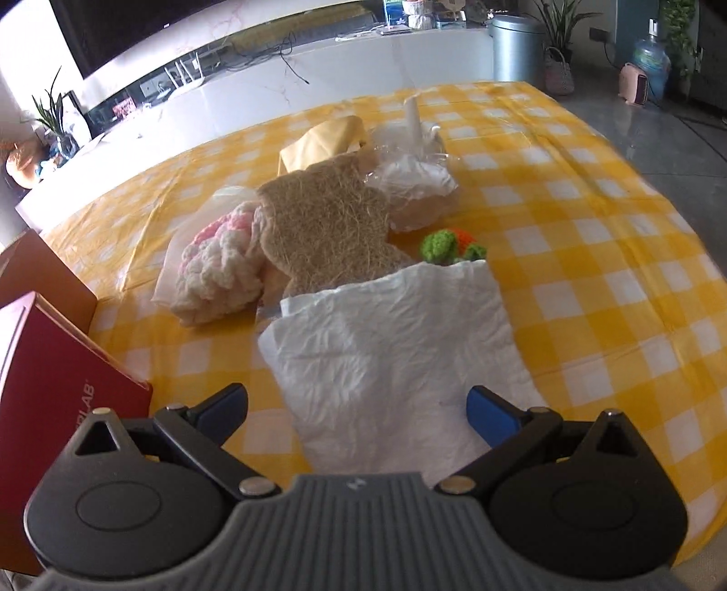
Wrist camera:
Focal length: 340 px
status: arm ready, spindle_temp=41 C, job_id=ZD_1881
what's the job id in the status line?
ZD_1881
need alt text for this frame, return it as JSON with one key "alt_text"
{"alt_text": "A black two-fingered gripper over a white cloth and a pile of soft items on a yellow and white checked tablecloth"}
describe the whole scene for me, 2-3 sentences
A black gripper with two fingers is over a table covered in a yellow and white checked cloth. A white cloth lies in front of it, with a brown fuzzy item, a pink and cream knitted-looking item and some clear plastic bunched up behind. A dark red box sits at the left edge, and there are plants, a bin and a large water bottle in the background.
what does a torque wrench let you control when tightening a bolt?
the torque applied to it
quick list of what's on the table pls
white cloth, brown fuzzy item, pink and cream fluffy item, clear plastic, small green and orange item, dark red box
Using depth, how far is the surface at 150,72 from the yellow-checked table at 614,273? Answer in cm. Format: JSON
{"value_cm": 210}
Next: depth of the yellow-checked table at 614,273 minus depth of the crumpled white cloth at 395,346. Answer in cm. Format: JSON
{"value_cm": 7}
